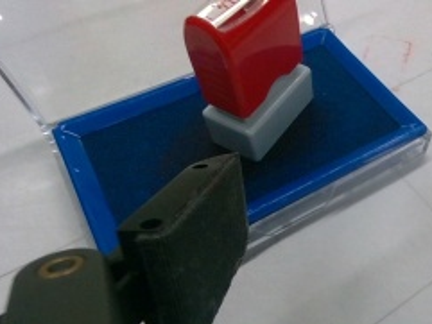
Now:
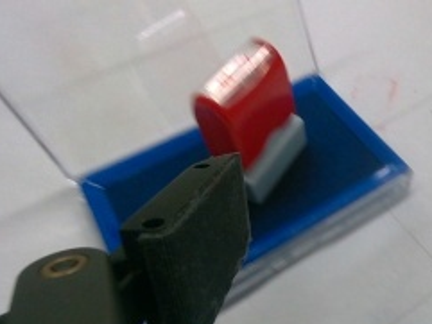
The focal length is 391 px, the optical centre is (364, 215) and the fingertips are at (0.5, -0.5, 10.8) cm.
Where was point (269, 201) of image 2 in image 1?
[269, 156]
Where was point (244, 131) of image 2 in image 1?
[246, 78]
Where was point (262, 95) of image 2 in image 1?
[268, 40]
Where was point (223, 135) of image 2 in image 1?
[222, 80]
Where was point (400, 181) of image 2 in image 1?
[416, 146]
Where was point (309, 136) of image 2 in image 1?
[316, 91]
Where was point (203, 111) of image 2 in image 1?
[200, 52]
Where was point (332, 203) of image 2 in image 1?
[340, 166]
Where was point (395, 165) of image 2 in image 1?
[411, 127]
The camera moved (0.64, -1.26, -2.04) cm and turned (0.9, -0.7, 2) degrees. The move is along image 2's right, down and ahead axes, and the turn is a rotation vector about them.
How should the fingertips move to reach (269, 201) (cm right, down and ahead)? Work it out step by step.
In image 1: (269, 156)
Lens distortion: small
Without the rotation = (269, 156) rotated by (-0.9, 0.7, -2) degrees = (272, 166)
Disparity in y = 166 − 201 = -35 px
Pixels from centre = 166 − 215 = -49 px
Depth = (focal length × move down − pixels from centre × move ahead) / disparity = (391 × (-1.26) − (-49) × (-2.04)) / (-35) = (-492.66 − 99.96) / (-35) = -592.62 / (-35) = 16.9 cm
Right of the camera = (x − centre x) × depth / focal length = (269 − 364) × 16.9 / 391 = -4.1 cm
Down from the camera = (y − centre y) × depth / focal length = (201 − 215) × 16.9 / 391 = -0.6 cm
Offset = (right, down, depth) − fingertips = (-4.1, -0.6, 16.9) − (0.5, -0.5, 10.8) = (-4.6, -0.1, 6.1) cm
Between the fingers? no
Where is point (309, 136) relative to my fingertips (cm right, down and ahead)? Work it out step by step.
In image 1: (316, 91)
Lens distortion: small
Without the rotation = (316, 91) rotated by (-0.9, 0.7, -2) degrees = (317, 100)
Disparity in y = 100 − 136 = -36 px
Pixels from centre = 100 − 215 = -115 px
Depth = (focal length × move down − pixels from centre × move ahead) / disparity = (391 × (-1.26) − (-115) × (-2.04)) / (-36) = (-492.66 − 234.6) / (-36) = -727.26 / (-36) = 20.2 cm
Right of the camera = (x − centre x) × depth / focal length = (309 − 364) × 20.2 / 391 = -2.8 cm
Down from the camera = (y − centre y) × depth / focal length = (136 − 215) × 20.2 / 391 = -4.1 cm
Offset = (right, down, depth) − fingertips = (-2.8, -4.1, 20.2) − (0.5, -0.5, 10.8) = (-3.3, -3.6, 9.4) cm
Between the fingers? no
